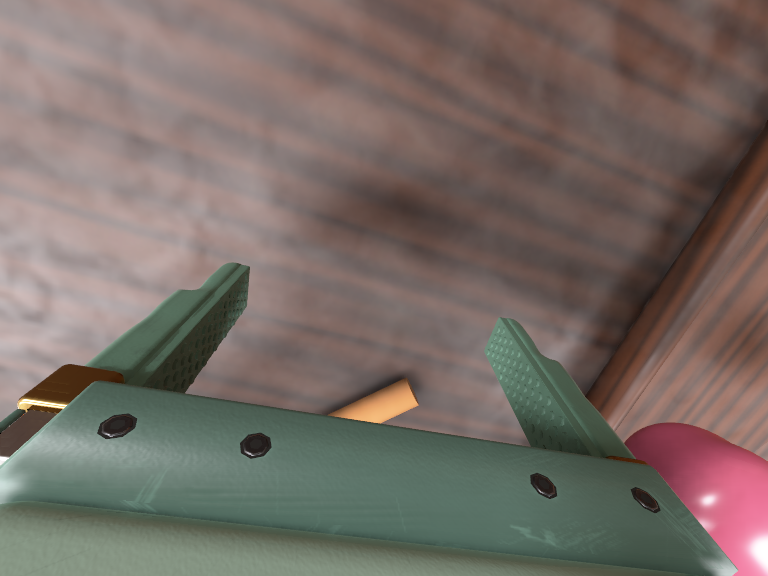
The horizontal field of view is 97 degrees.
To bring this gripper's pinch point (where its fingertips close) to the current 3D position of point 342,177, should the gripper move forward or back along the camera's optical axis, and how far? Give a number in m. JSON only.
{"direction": "forward", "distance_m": 0.043}

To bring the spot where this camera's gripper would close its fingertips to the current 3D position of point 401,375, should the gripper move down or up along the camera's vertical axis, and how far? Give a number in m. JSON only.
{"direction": "down", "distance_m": 0.051}

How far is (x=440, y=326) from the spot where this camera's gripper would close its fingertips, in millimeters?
89

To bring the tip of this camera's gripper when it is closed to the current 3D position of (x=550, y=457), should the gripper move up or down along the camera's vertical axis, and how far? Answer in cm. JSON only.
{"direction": "down", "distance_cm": 2.3}

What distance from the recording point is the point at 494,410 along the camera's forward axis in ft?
0.83

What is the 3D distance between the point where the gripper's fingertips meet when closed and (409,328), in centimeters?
8.0

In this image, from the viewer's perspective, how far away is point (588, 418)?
0.10 m

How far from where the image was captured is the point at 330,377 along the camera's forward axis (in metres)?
0.23

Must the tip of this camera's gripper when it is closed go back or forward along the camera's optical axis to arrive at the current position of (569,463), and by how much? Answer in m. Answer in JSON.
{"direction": "back", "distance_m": 0.086}

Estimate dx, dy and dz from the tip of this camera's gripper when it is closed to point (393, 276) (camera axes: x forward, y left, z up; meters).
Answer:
(0.064, -0.010, 0.018)

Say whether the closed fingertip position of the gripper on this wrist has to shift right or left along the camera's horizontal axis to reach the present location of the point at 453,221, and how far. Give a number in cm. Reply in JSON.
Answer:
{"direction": "right", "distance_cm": 4.7}

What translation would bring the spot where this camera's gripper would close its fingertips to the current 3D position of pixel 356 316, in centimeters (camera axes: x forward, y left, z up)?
(6.9, 1.4, -0.8)

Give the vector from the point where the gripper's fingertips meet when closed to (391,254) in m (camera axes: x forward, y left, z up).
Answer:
(0.059, -0.009, 0.031)

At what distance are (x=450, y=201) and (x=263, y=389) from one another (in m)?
0.17

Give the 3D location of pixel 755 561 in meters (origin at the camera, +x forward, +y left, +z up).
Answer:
(0.098, -0.107, -0.079)

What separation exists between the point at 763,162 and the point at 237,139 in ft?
1.01

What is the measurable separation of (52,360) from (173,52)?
0.19 m

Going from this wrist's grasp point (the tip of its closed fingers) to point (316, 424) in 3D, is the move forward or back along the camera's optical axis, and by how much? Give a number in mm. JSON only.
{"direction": "back", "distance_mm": 92}

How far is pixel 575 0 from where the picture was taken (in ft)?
0.60

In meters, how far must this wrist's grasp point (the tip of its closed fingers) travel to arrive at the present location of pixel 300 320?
0.08
